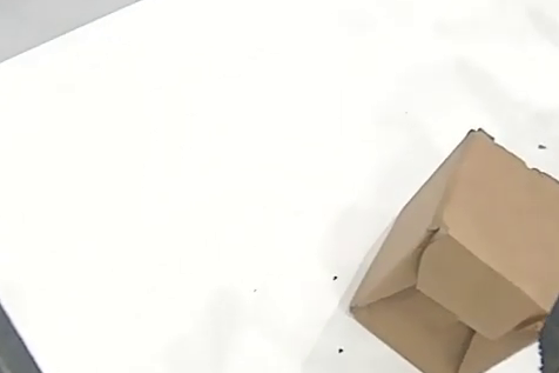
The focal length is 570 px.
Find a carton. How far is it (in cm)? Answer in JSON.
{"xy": [477, 277], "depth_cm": 23.5}
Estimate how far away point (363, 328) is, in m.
0.301
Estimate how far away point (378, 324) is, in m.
0.297
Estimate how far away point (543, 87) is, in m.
0.452
